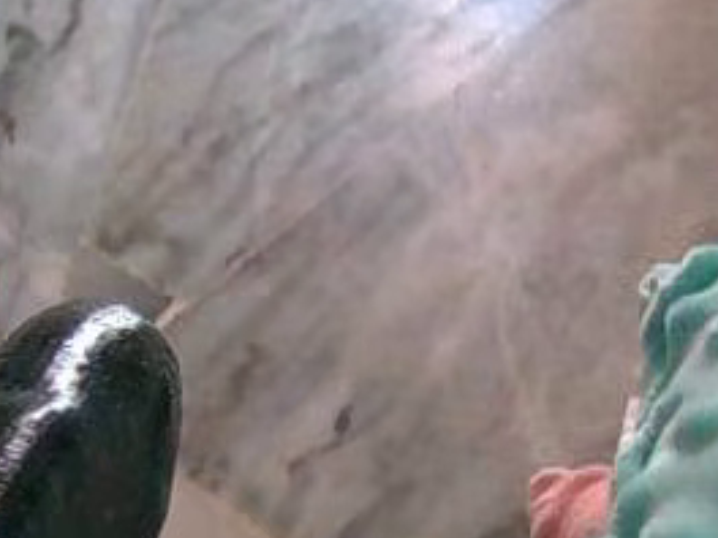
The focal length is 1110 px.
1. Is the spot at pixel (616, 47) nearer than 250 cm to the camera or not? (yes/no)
Yes
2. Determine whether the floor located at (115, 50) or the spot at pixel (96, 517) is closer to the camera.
The spot at pixel (96, 517)
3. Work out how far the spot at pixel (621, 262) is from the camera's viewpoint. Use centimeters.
81.3 cm
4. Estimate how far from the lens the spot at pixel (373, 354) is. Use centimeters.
77.5 cm
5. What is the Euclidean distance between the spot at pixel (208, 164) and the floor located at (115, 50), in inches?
7.5 in
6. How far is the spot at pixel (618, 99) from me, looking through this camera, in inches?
37.0 in
